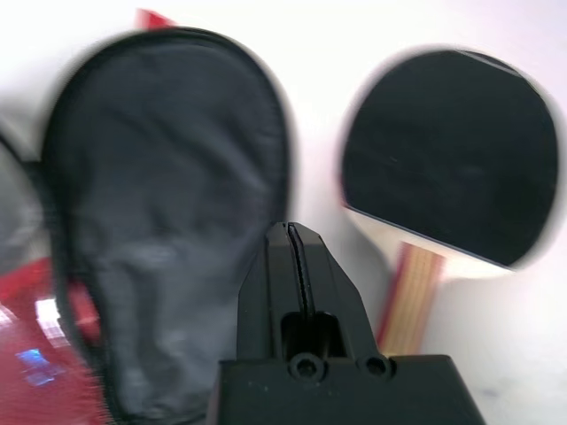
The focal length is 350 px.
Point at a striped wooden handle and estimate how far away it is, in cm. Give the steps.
Location: (402, 325)
Endpoints: (389, 297), (430, 309)
Size in the image = sqrt((430 - 389)^2 + (309 - 297)^2) = 43 px
Actual size ≈ 2.5 cm
Distance = focal length * actual size / size in the image = 350 * 2.5 / 43 = 20.3 cm
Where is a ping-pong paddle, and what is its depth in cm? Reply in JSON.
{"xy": [467, 150], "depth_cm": 21.8}
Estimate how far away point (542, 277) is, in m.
0.213
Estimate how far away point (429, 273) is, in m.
0.212
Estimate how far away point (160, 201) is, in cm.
23.7
